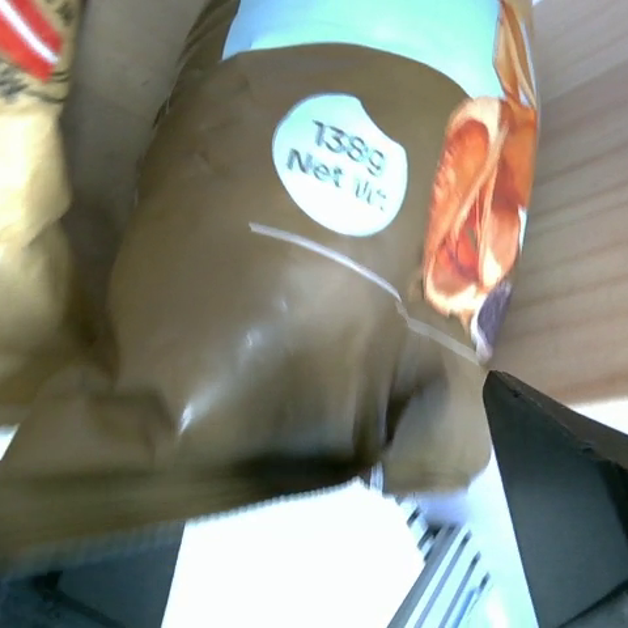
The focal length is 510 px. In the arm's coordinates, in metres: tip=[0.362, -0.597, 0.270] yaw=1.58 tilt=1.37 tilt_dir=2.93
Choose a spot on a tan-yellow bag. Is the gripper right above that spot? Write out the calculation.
Tan-yellow bag: at (8, 327)
Spot straight below the gripper: (351, 384)
Offset right in the image ≈ -0.086 m
Offset up in the image ≈ -0.008 m (measured in the arm's xy plane; from this camera angle, the point appears above the landing spot)
Image right, in the arm's axes = (cos(yaw), sin(yaw)) = (cos(1.58), sin(1.58)) = (-0.009, 1.000)
Image up, in the arm's axes = (-sin(yaw), cos(yaw)) = (-1.000, -0.009)
Move = offset right · image right + offset up · image up = -0.086 · (-0.009, 1.000) + (-0.008) · (-1.000, -0.009) = (0.009, -0.086) m
Goal = tip + move = (0.362, -0.597) + (0.009, -0.086) = (0.371, -0.683) m
Distance to move = √(0.009² + (-0.086)²) = 0.086 m
Lined up (within 0.02 m)? 0.086 ≥ 0.02, so no
